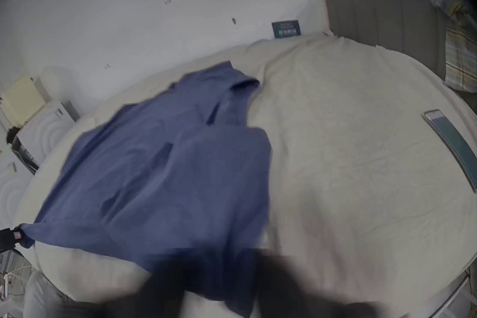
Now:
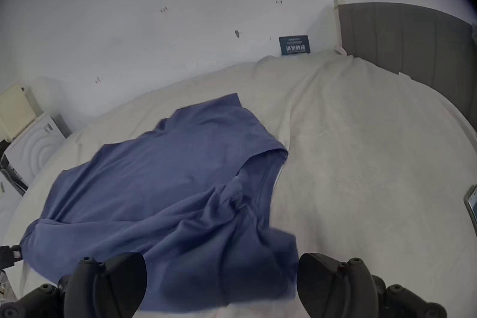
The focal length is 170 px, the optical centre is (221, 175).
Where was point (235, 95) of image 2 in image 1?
[229, 61]
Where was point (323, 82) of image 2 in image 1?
[299, 51]
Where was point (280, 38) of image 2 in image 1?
[273, 23]
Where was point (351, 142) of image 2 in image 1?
[308, 79]
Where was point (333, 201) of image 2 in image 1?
[289, 103]
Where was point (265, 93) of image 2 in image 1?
[253, 61]
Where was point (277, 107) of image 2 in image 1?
[259, 67]
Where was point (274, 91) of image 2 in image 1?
[260, 59]
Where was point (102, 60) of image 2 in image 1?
[111, 47]
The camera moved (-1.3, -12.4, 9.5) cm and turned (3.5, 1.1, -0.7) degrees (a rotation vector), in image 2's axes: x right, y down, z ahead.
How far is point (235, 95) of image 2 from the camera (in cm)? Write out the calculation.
In image 1: (229, 61)
Lens distortion: too large to triangulate
Depth by eye ≈ 34.6 cm
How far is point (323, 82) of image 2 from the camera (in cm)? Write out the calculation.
In image 1: (299, 51)
Lens distortion: too large to triangulate
Depth by eye ≈ 32.9 cm
